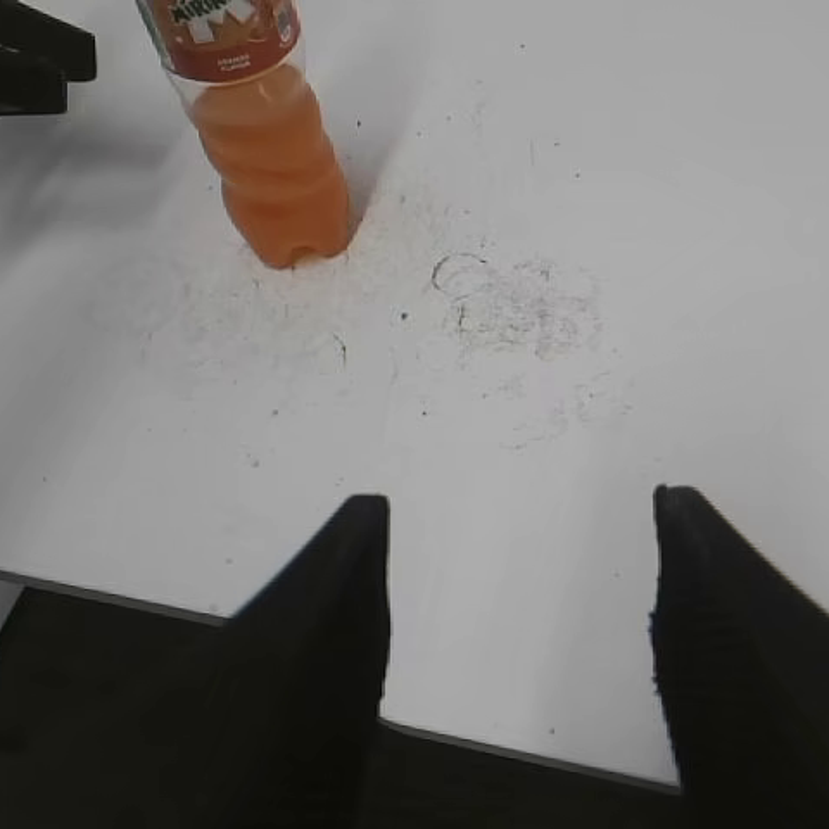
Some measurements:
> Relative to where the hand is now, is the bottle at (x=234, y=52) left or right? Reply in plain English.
Horizontally, the bottle at (x=234, y=52) is offset from the gripper to the left.
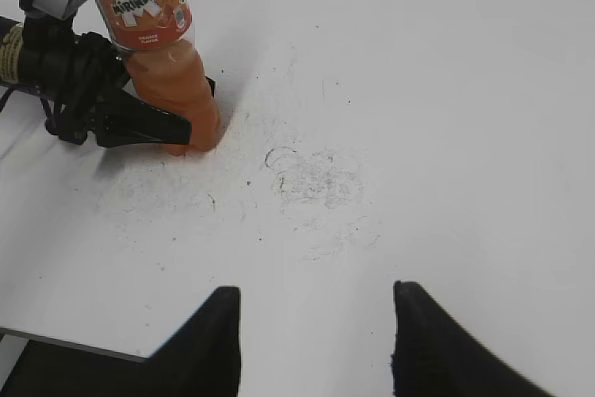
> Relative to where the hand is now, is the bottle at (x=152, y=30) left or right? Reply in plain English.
Horizontally, the bottle at (x=152, y=30) is offset from the gripper to the left.
